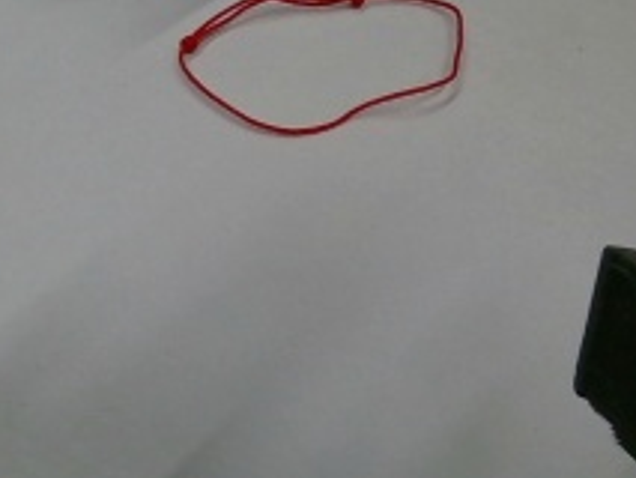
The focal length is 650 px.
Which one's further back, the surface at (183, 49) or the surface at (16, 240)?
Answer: The surface at (183, 49)
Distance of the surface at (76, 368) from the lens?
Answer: 5.4 inches
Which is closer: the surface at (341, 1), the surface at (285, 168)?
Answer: The surface at (285, 168)
